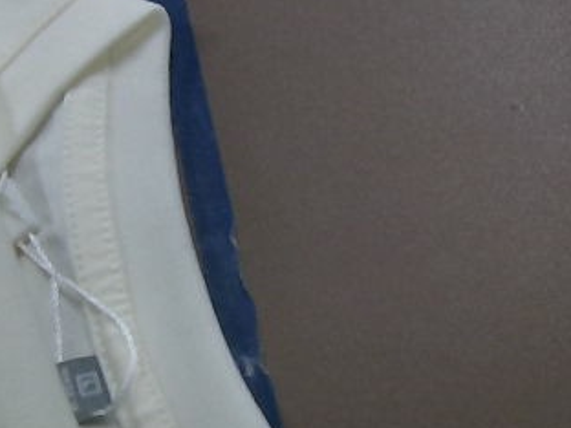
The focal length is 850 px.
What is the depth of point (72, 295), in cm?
20.3
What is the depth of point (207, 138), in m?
0.214
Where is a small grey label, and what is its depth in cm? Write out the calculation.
Position in the image: (85, 385)
Edges: (76, 359), (95, 418)
Span in pixels = √((95 − 76)² + (418 − 359)²) = 62 px
Physical span ≈ 1.5 cm
Distance from the camera = focal length × physical span ÷ span in pixels = 850 × 1.5 ÷ 62 = 20.6 cm
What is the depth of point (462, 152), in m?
0.207
